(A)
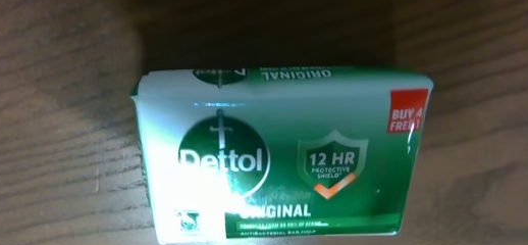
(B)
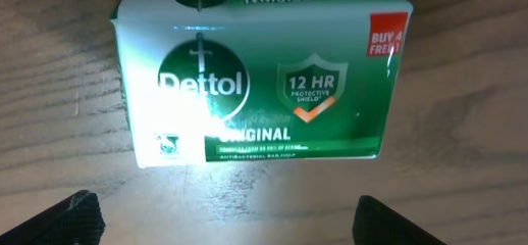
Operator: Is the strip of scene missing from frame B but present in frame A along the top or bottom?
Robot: Top.
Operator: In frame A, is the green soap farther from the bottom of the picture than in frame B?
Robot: No.
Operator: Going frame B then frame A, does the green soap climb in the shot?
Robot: No.
